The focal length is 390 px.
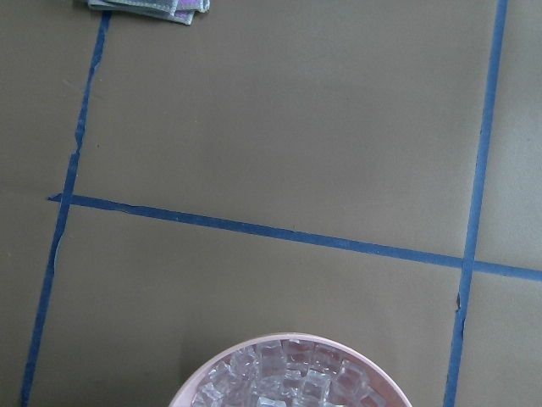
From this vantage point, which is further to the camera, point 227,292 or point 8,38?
point 8,38

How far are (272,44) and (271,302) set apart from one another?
0.859 ft

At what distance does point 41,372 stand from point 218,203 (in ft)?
0.793

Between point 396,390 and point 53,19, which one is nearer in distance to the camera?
point 396,390

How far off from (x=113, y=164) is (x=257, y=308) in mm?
206

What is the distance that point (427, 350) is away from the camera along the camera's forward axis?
0.378m

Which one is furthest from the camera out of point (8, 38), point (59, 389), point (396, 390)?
point (8, 38)

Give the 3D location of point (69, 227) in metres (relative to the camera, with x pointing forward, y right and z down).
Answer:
(0.395, -0.205, 0.026)

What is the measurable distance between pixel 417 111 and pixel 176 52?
0.836 feet

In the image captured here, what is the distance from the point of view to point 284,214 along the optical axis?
15.40 inches

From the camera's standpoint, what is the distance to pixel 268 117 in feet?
1.309

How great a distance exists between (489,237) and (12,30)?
0.535m

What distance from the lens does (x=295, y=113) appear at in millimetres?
399

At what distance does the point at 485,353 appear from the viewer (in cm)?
37.7

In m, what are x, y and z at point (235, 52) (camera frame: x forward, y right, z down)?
(0.405, -0.038, -0.154)

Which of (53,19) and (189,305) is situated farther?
(53,19)

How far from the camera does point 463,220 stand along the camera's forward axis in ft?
1.268

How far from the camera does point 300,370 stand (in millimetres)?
332

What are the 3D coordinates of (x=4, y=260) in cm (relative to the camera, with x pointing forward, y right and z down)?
(39.4, -27.0, 5.9)

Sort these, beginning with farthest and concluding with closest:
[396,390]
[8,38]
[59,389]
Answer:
1. [8,38]
2. [59,389]
3. [396,390]

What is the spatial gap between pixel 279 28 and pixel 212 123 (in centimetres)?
12.1

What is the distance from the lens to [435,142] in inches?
15.46

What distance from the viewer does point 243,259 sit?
389 millimetres
